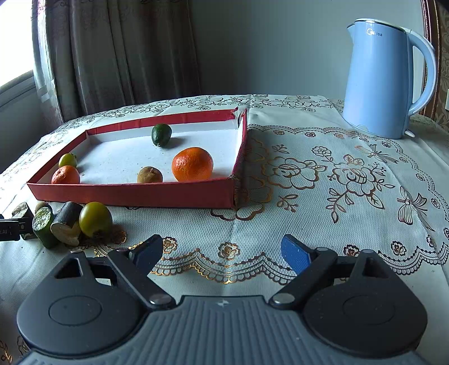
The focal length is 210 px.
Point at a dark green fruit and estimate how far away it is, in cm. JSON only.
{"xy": [161, 133], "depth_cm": 29.9}
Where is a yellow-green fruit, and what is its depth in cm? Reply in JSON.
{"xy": [95, 218], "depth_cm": 16.4}
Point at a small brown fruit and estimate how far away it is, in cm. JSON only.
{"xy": [148, 174], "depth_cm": 21.0}
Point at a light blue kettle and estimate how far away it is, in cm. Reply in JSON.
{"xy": [379, 107], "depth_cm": 28.5}
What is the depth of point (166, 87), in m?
1.070
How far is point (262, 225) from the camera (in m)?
0.175
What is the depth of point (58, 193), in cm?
20.9
